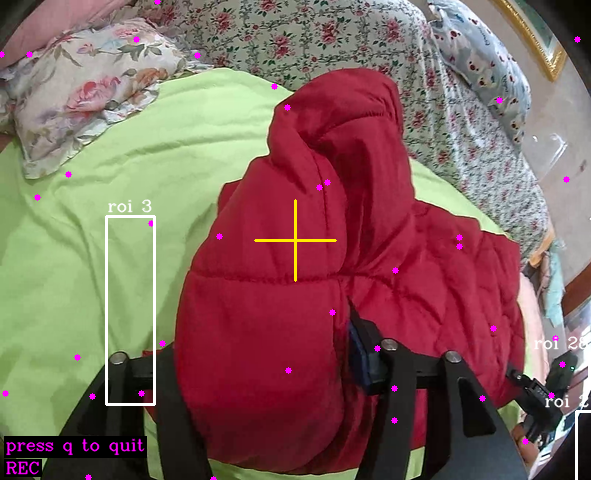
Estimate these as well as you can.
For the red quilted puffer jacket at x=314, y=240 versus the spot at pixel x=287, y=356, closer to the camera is the spot at pixel x=287, y=356.
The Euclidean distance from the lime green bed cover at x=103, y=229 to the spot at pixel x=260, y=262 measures 190 mm.
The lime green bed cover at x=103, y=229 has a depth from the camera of 174 mm.
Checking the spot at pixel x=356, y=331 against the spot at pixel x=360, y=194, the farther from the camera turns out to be the spot at pixel x=360, y=194.
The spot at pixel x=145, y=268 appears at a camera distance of 178 mm.
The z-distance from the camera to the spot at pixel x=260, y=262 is 94 mm.
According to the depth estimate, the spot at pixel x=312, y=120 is 125 mm from the camera.
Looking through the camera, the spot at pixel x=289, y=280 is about 96 mm away.
